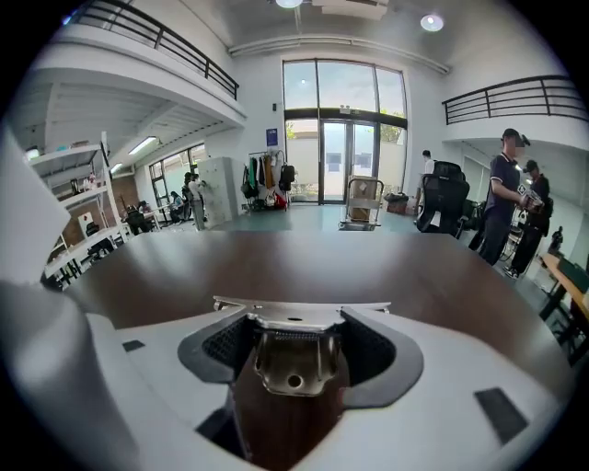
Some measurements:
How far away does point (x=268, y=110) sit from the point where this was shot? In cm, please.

278.6 cm

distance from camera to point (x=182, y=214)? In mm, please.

4085 mm

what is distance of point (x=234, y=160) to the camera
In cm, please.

336.0 cm

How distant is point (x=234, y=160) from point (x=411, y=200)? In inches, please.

203.2 in

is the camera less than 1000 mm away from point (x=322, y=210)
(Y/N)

N

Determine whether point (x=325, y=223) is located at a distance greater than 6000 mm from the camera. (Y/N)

N

